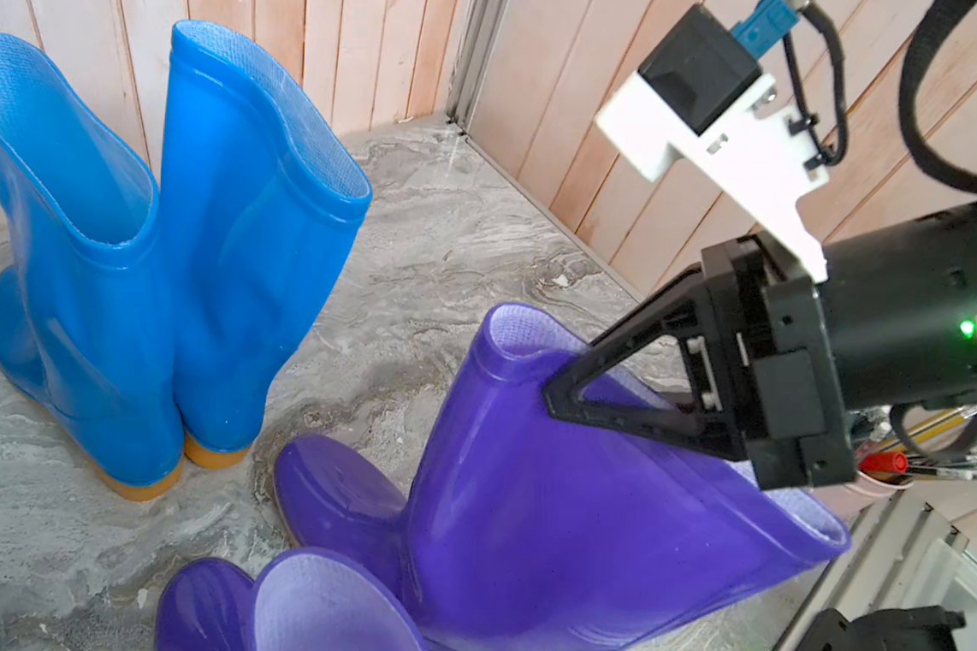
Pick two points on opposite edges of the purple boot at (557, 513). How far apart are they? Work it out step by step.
Real size: about 14.4 cm
Endpoints: (461, 368), (641, 640)
Apparent size = sqrt((641 - 461)^2 + (640 - 368)^2) = 326 px
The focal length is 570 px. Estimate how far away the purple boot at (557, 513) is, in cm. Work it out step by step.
Depth = focal length * real size / apparent size = 570 * 14.4 / 326 = 25.2 cm
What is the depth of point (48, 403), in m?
0.424
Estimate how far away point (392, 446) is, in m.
0.527
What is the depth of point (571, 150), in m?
0.791
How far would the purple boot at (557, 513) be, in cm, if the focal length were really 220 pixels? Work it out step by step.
Depth = focal length * real size / apparent size = 220 * 14.4 / 326 = 9.7 cm
